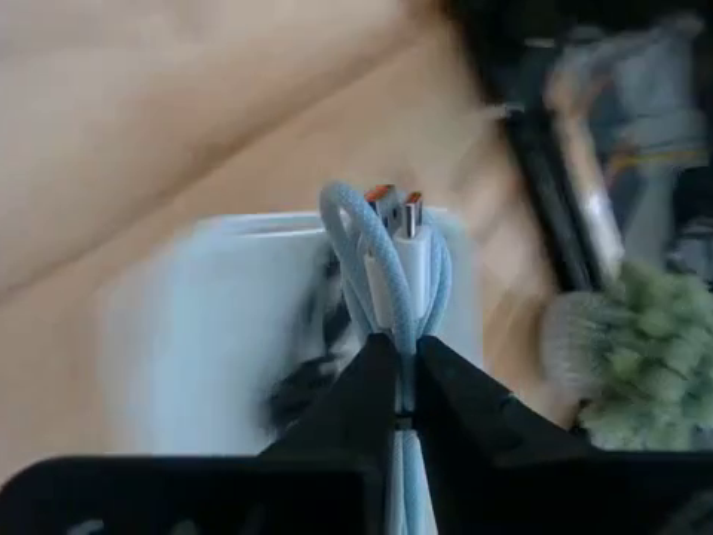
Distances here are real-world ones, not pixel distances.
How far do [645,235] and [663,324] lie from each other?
121.64 inches

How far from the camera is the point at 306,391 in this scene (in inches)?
9.66

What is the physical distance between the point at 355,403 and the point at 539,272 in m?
0.419

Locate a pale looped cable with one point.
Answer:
[391,256]

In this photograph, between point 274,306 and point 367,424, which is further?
point 274,306

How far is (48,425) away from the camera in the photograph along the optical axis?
16.5cm

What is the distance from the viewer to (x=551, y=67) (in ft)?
1.326

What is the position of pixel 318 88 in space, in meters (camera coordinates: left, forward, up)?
(0.021, 0.267, 0.099)

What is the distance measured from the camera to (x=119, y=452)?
180 millimetres

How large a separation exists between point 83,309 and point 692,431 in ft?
1.356

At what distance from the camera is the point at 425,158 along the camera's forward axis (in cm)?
33.5

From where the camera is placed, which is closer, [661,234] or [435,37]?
[435,37]

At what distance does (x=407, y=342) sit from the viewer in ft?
0.331

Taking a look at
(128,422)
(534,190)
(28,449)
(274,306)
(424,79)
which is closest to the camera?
(28,449)

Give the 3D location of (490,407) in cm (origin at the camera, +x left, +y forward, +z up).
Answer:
(-2.0, 7.1, -2.1)

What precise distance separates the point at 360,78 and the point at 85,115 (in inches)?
6.43

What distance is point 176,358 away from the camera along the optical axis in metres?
0.199

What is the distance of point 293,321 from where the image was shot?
0.798 ft
